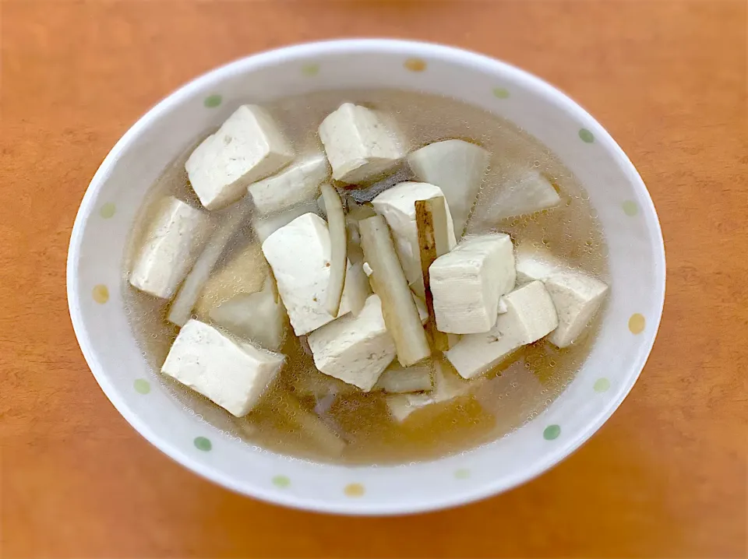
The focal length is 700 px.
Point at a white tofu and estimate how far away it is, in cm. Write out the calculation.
Location: (305, 271)
Endpoints: (294, 219), (315, 328)
Size in pixels = √((315 - 294)² + (328 - 219)²) = 111 px
Physical size ≈ 3.8 cm
Distance = focal length · physical size / size in pixels = 700 · 3.8 / 111 = 24.0 cm
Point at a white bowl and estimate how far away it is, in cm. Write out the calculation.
Location: (367, 72)
Endpoints: (68, 273), (661, 273)
Size in pixels = 661 - 68 = 593 px
Physical size ≈ 20.0 cm
Distance = focal length · physical size / size in pixels = 700 · 20.0 / 593 = 23.6 cm
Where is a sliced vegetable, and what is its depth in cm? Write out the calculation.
Location: (429, 257)
Endpoints: (428, 199), (435, 349)
Size in pixels = √((435 - 428)² + (349 - 199)²) = 150 px
Physical size ≈ 5.0 cm
Distance = focal length · physical size / size in pixels = 700 · 5.0 / 150 = 23.3 cm
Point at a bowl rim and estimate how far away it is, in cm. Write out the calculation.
Location: (319, 52)
Endpoints: (71, 253), (665, 267)
Size in pixels = √((665 - 71)² + (267 - 253)²) = 594 px
Physical size ≈ 19.1 cm
Distance = focal length · physical size / size in pixels = 700 · 19.1 / 594 = 22.5 cm
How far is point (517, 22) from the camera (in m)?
0.28
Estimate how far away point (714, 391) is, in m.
0.28
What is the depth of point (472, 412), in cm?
26.5
